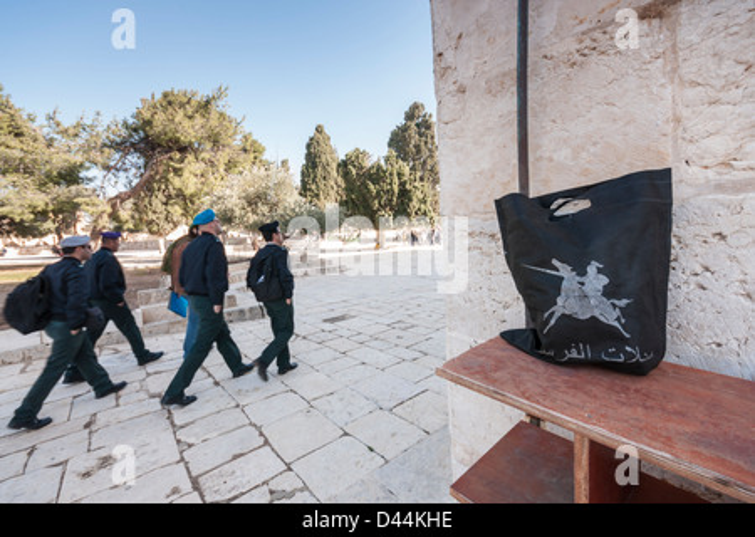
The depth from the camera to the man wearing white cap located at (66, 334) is 341.0 centimetres.
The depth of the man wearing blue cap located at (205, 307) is 365.7 centimetres.
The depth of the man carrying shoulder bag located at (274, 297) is 400.3 centimetres.
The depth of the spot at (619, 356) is 145.2 centimetres.
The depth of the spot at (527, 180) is 186.0 centimetres.
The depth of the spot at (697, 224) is 160.6 centimetres.
